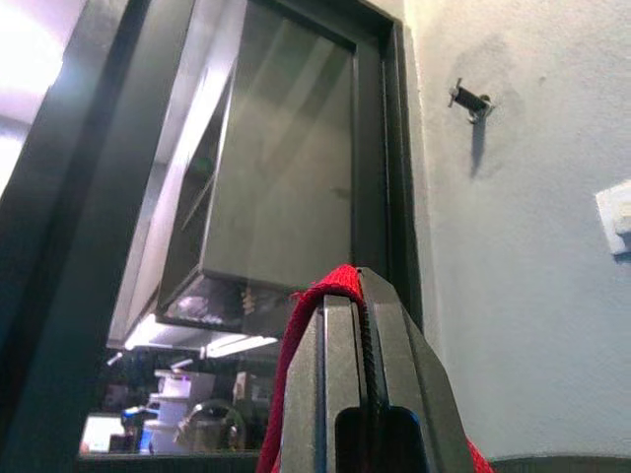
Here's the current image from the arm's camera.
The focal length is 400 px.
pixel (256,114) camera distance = 0.835 meters
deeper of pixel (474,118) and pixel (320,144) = pixel (320,144)
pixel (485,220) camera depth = 0.663 meters
